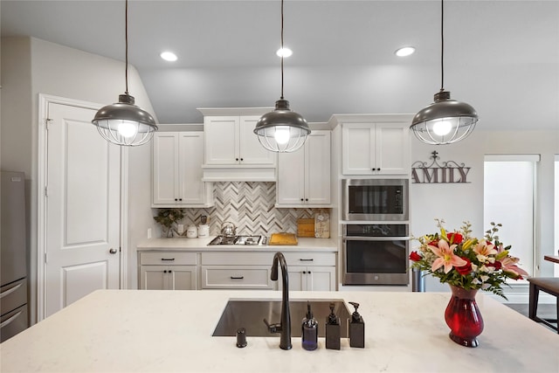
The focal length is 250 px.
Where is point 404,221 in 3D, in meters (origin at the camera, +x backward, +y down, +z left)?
(-2.58, 0.36, -1.29)

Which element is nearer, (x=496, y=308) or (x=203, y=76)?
(x=496, y=308)

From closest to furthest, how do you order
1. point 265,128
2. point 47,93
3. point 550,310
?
point 265,128 < point 47,93 < point 550,310

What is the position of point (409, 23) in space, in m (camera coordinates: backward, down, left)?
(-1.99, -1.30, -1.03)

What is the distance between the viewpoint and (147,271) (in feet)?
8.91

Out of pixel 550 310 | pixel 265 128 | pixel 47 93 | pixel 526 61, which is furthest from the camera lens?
pixel 550 310

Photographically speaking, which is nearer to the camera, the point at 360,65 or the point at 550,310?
the point at 360,65

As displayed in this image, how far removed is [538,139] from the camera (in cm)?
333

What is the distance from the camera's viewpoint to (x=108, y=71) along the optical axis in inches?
97.0

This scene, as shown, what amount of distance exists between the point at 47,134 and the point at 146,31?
4.03 feet

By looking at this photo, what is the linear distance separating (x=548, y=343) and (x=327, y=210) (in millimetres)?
2300

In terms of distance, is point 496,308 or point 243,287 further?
point 243,287

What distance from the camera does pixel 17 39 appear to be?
211cm

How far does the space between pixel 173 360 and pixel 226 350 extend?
0.66 feet

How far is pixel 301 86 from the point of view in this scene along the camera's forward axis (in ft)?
9.40

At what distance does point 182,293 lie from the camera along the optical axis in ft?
5.14

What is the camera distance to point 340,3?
71.7 inches

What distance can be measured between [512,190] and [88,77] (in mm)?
5228

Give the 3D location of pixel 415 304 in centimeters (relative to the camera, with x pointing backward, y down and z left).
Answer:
(-144, 67, -78)

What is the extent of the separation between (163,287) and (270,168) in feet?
5.78

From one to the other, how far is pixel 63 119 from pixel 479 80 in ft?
13.8

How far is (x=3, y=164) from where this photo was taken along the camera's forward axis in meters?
2.09

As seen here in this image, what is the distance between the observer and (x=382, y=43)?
2.24 m
